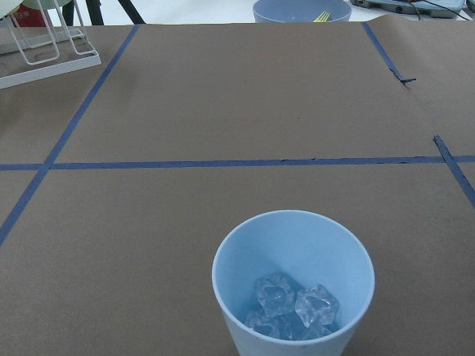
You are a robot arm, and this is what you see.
[request] For the ice at pixel column 315, row 304, is its width over 4 centimeters?
(1) No (2) Yes
[reply] (1)
[request] What distance separates the ice at pixel column 315, row 304 from the camera?
(1) 37 centimeters (2) 9 centimeters (3) 23 centimeters (4) 14 centimeters
[reply] (3)
[request] How much is the distance from the ice at pixel column 315, row 304 to the bowl at pixel column 282, row 8?
(1) 134 centimeters (2) 75 centimeters (3) 240 centimeters (4) 42 centimeters
[reply] (2)
